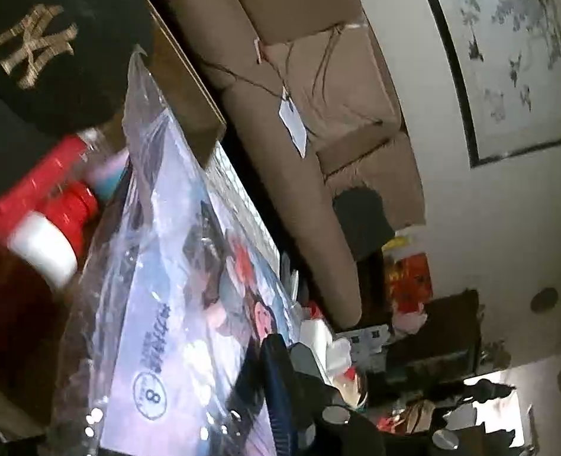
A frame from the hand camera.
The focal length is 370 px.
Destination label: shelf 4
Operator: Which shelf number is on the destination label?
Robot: Shelf 4
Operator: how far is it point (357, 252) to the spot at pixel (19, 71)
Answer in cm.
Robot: 186 centimeters
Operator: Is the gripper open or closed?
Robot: It's hard to tell from this view.
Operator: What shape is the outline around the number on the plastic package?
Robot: A circle
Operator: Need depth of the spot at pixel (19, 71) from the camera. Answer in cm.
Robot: 17 centimeters
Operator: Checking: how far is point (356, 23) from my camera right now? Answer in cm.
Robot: 142 centimeters
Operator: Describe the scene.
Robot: A tilted view of a cluttered living space, with a shiny, clear plastic package close to the camera. A brown sofa sits against a pale wall, with part of a framed picture or panel above it. Red and white items are at the left, and more assorted things are piled in the background.
